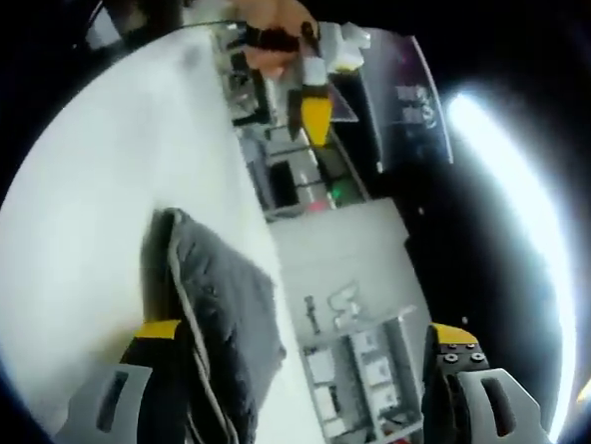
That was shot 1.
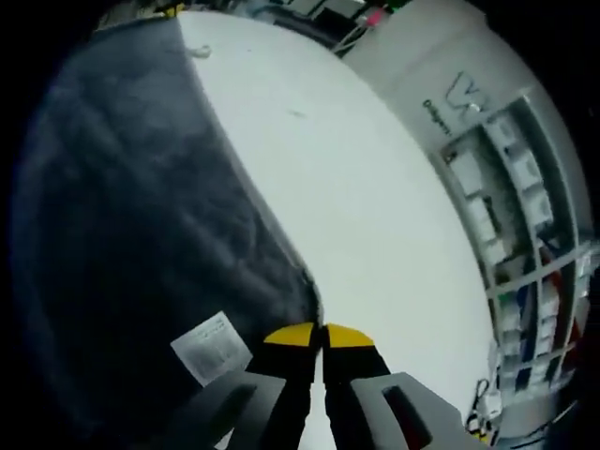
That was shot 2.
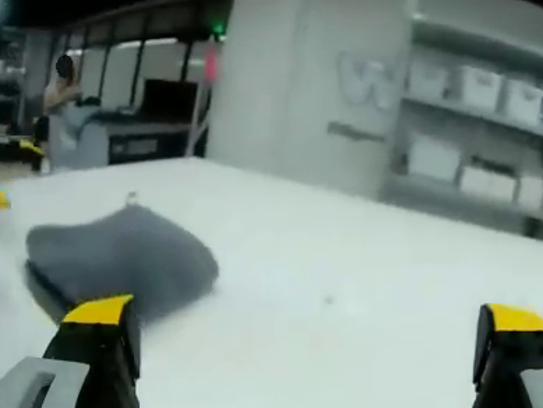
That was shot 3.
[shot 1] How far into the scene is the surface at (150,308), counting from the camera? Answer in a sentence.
The depth of the surface at (150,308) is 0.094 meters.
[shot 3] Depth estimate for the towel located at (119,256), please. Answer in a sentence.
The depth at the towel located at (119,256) is 0.261 meters.
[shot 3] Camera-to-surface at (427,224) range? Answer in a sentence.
Along the camera's viewing axis, the surface at (427,224) is 0.721 meters out.
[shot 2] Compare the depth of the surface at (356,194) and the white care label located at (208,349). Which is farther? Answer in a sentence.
Comparing the white care label located at (208,349) and the surface at (356,194), the more distant object is the surface at (356,194).
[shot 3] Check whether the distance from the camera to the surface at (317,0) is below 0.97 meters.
Nope
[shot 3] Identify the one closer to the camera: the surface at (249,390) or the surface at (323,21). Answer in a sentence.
In the comparison between the surface at (249,390) and the surface at (323,21), the closer to the camera is the surface at (249,390).
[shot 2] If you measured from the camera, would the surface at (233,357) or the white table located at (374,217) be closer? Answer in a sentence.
The surface at (233,357) and the white table located at (374,217) differ in depth, and the closer of them is the surface at (233,357).
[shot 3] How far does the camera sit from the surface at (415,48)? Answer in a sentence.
The surface at (415,48) has a depth from the camera of 1.999 meters.
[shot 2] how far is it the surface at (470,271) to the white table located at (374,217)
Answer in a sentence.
A string stretched from the surface at (470,271) to the white table located at (374,217) would measure 0.462 meters.
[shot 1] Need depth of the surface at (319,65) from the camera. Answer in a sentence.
The camera is separated from the surface at (319,65) by 0.175 meters.
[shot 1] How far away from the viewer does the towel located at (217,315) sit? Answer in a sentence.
From where the picture was taken, the towel located at (217,315) is about 0.110 meters away.
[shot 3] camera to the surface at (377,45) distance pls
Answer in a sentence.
The depth of the surface at (377,45) is 2.174 meters.
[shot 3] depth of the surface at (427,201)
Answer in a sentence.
The surface at (427,201) is at a depth of 2.241 meters.
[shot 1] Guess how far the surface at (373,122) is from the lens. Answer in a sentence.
Looking through the camera, the surface at (373,122) is about 0.606 meters away.
